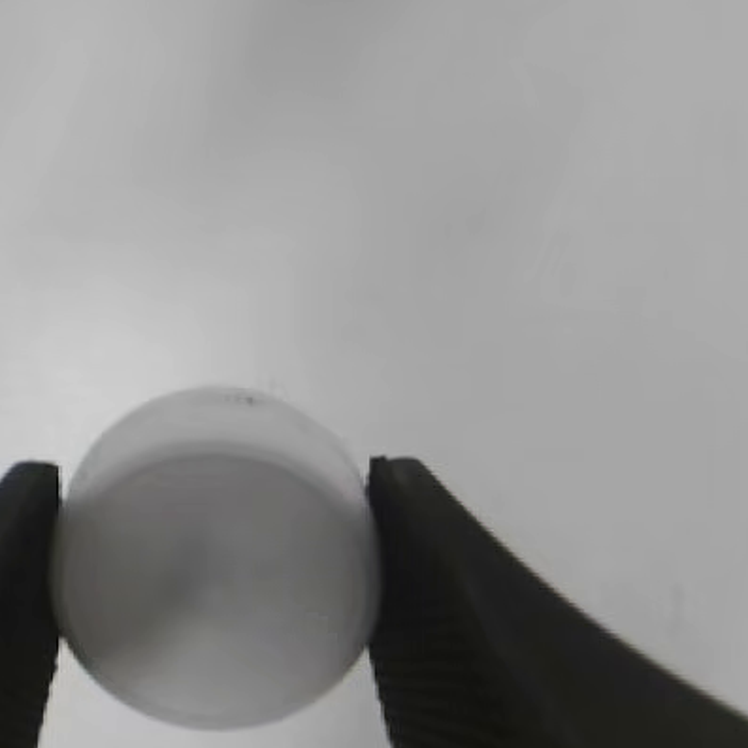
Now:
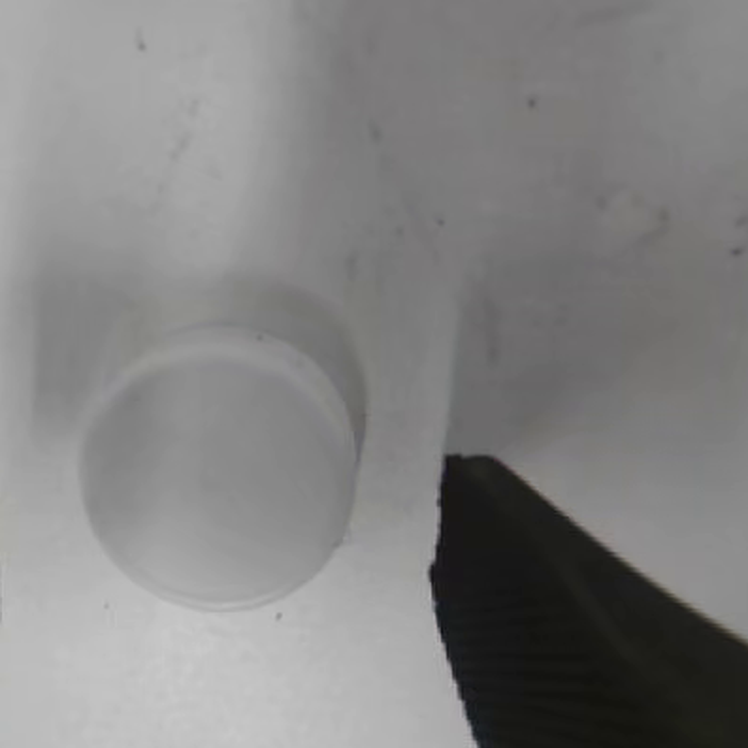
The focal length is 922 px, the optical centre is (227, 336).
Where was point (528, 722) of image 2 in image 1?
on the gripper
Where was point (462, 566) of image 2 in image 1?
on the gripper
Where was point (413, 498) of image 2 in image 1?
out of view
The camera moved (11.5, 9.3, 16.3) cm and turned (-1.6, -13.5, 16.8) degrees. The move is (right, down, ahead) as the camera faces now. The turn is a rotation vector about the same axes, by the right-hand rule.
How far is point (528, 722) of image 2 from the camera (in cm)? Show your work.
Same point in image 1: it moves with the camera, so can't triangulate
Depth by eye ≈ 9.3 cm
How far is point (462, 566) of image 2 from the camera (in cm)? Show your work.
Same point in image 1: it moves with the camera, so can't triangulate
Depth by eye ≈ 11.0 cm
